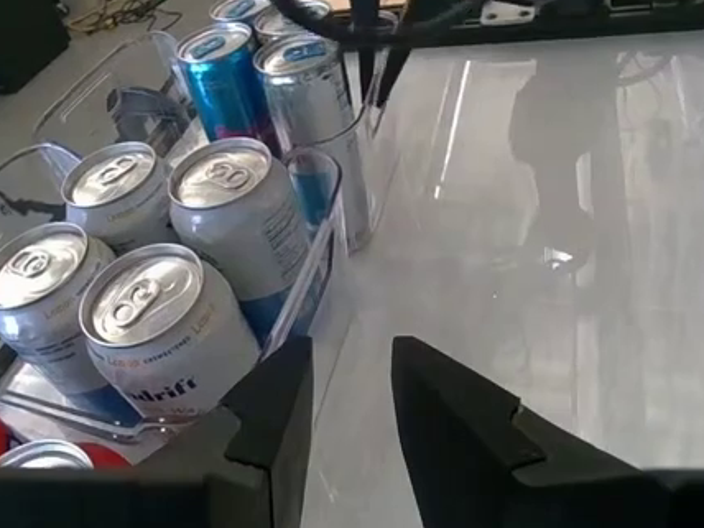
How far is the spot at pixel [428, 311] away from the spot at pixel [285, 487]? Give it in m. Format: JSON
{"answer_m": 0.277}
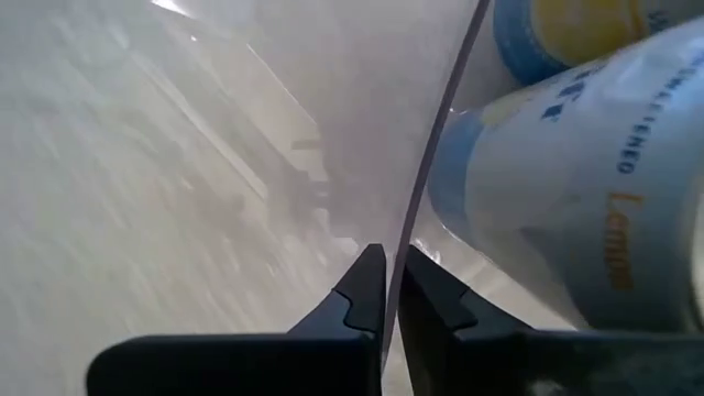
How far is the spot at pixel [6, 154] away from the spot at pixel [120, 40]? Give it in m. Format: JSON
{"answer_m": 0.078}
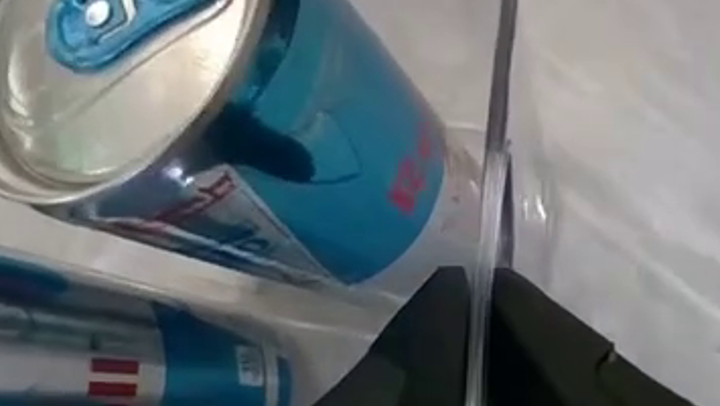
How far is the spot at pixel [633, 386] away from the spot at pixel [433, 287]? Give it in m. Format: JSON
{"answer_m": 0.036}
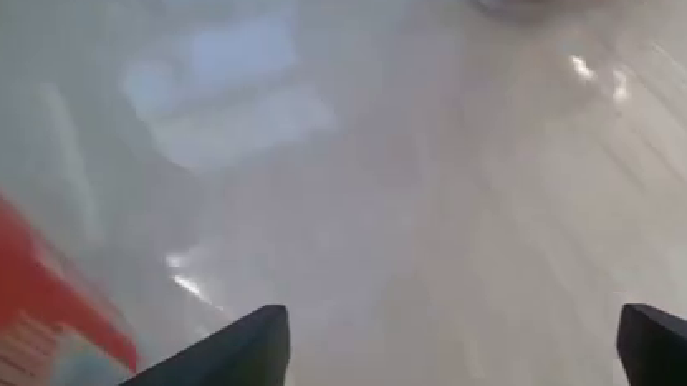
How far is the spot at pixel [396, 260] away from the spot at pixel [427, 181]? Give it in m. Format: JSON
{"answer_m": 0.037}
